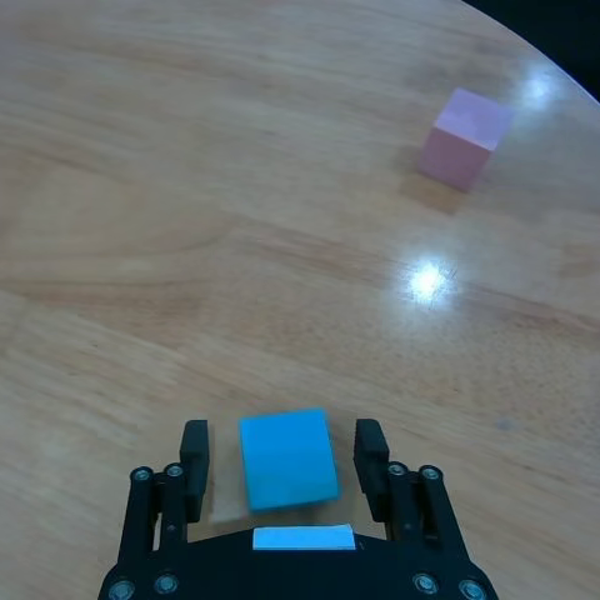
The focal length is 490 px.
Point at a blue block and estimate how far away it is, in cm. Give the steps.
Location: (289, 465)
Edges: (282, 414), (295, 505)
Apparent size = sqrt((295 - 282)**2 + (505 - 414)**2) = 92 px
Actual size ~ 3.0 cm
Distance from the camera = focal length * actual size / apparent size = 490 * 3.0 / 92 = 16.0 cm
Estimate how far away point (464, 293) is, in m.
0.224
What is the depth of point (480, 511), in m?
0.184
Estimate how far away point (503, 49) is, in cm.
29.2
